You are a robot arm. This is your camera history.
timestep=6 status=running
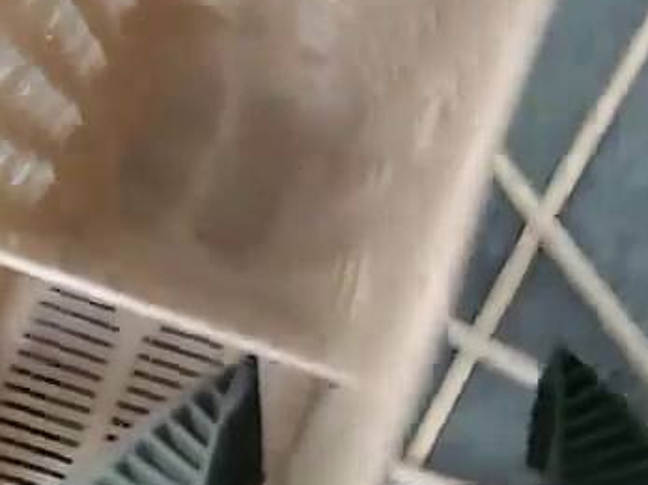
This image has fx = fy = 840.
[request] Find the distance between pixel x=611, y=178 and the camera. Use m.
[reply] 0.255 meters.
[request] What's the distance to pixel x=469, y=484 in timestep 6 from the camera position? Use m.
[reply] 0.234 meters.
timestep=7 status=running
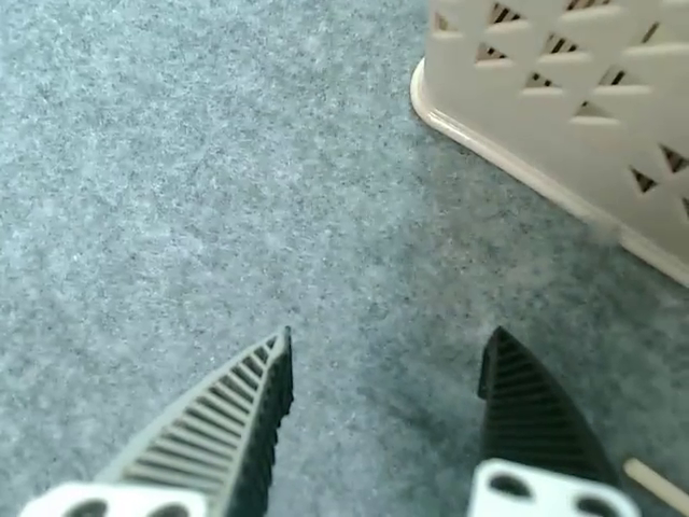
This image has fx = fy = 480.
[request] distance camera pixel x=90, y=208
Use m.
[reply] 0.193 meters.
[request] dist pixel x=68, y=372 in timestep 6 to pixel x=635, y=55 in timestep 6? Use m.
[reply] 0.196 meters.
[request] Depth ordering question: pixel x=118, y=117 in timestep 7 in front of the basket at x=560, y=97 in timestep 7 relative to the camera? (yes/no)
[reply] No.
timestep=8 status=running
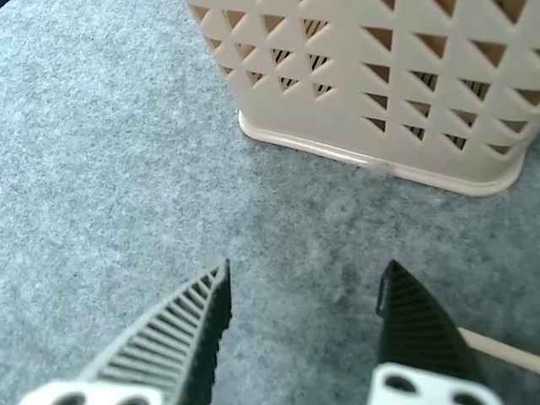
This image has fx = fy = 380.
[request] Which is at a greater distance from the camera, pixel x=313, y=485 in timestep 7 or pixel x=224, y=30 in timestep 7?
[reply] Pixel x=224, y=30 in timestep 7.
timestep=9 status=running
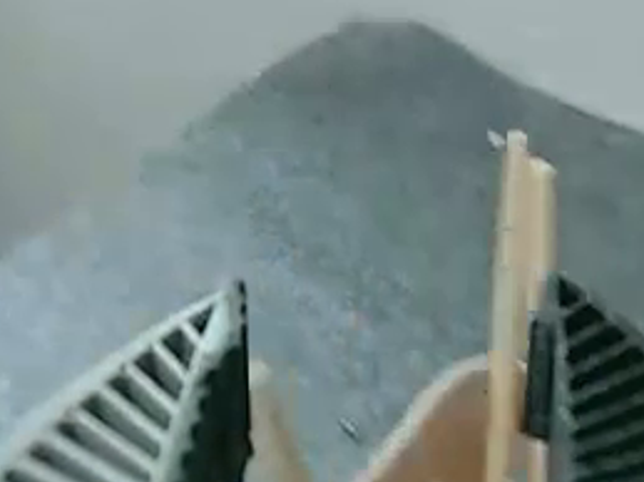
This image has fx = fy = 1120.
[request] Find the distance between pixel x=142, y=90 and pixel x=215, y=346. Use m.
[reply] 0.746 meters.
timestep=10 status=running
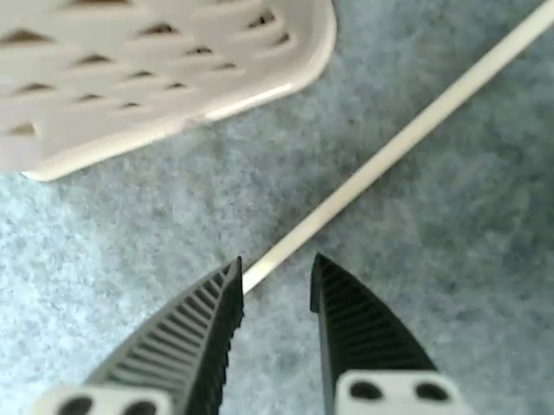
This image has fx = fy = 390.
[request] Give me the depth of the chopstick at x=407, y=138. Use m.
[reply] 0.124 meters.
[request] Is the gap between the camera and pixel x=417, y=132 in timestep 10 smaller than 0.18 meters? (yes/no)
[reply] Yes.
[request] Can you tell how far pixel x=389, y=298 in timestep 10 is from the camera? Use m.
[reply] 0.134 meters.
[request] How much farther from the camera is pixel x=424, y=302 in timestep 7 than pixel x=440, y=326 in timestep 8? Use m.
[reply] 0.076 meters.
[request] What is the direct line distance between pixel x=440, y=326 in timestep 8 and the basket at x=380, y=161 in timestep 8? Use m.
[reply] 0.104 meters.
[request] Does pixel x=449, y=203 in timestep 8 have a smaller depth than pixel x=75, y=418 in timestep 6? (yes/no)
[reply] Yes.
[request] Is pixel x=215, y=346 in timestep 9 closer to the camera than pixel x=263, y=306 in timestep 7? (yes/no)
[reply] Yes.
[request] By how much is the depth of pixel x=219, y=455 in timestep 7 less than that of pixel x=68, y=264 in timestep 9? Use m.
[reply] 0.418 meters.
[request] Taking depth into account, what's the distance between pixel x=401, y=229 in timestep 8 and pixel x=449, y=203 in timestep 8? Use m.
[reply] 0.025 meters.
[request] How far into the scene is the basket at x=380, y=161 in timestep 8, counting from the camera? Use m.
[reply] 0.184 meters.
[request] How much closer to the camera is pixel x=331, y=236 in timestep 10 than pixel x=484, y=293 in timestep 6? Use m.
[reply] 0.110 meters.
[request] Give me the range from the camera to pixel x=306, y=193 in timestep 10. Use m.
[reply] 0.135 meters.
